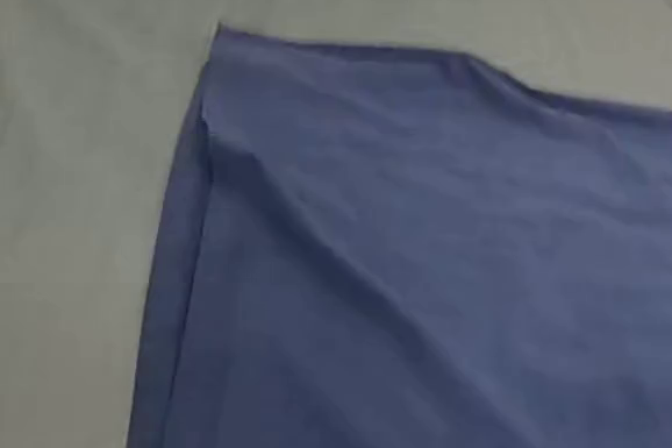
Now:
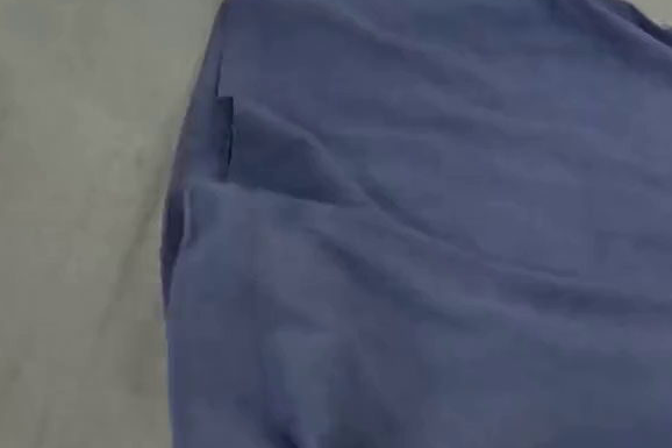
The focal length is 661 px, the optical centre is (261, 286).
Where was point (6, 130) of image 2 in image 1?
[31, 169]
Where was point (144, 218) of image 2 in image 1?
[135, 239]
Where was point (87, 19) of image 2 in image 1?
[99, 95]
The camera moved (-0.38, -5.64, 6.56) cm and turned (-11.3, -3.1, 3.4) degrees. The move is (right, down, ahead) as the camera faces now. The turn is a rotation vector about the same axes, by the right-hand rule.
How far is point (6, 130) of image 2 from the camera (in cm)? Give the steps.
In image 1: (31, 169)
Lens distortion: too large to triangulate
Estimated depth ~ 26.2 cm
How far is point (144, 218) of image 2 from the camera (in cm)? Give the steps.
In image 1: (135, 239)
Lens distortion: small
Without the rotation = (135, 239) rotated by (11.3, 3.1, -3.4) degrees = (162, 112)
Shift in y = 112 - 218 = -106 px
Pixels from centre = 112 - 286 = -174 px
Depth = (focal length * move down - pixels from centre * move ahead) / shift = (661 * (-5.64) - (-174) * 6.56) / (-106) = (-3728.04 - (-1141.44)) / (-106) = -2586.6 / (-106) = 24.4 cm
